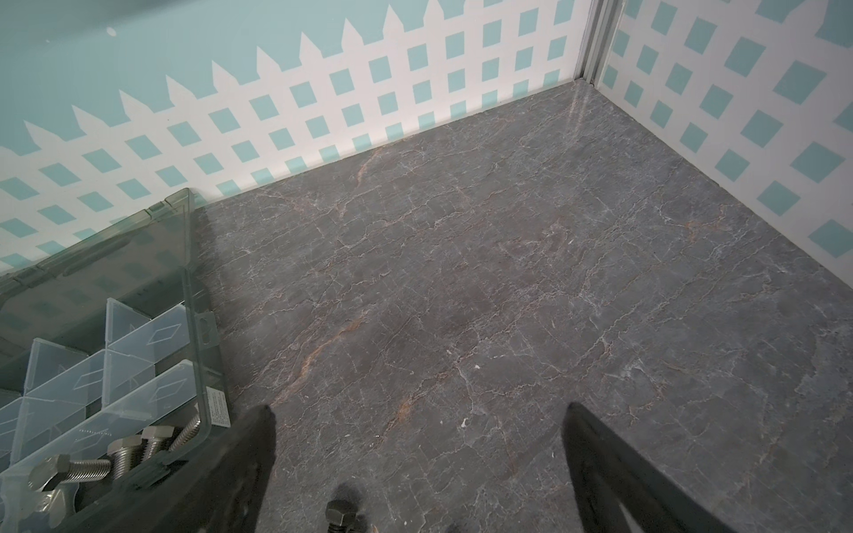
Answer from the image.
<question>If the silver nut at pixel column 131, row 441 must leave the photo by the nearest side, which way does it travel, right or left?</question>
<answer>Left</answer>
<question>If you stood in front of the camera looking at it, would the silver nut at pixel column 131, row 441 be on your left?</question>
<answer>No</answer>
